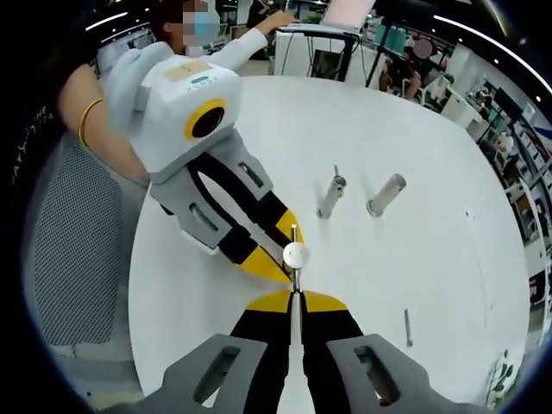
depth check: point (293, 155) vs point (194, 263), which is farther

point (293, 155)

Out of point (314, 223) and point (287, 210), which one is the farther away?

point (314, 223)

Does point (393, 93) lie beyond 3 meters of the camera? (Y/N)

N

